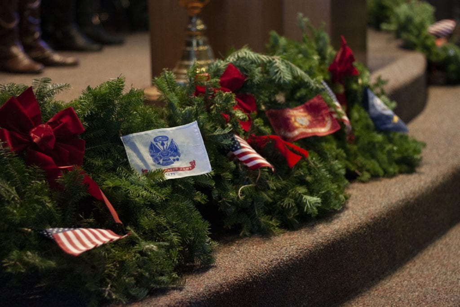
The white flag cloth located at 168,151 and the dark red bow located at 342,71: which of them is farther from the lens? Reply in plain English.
When the white flag cloth located at 168,151 and the dark red bow located at 342,71 are compared by camera distance, the farther is the dark red bow.
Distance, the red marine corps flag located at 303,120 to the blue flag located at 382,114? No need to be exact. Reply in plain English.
Measured point to point, the red marine corps flag located at 303,120 and the blue flag located at 382,114 are 0.3 m apart.
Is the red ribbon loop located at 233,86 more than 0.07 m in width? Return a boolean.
True
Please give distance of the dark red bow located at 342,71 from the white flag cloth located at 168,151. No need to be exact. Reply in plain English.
The 3D distance between the dark red bow located at 342,71 and the white flag cloth located at 168,151 comes to 0.6 m.
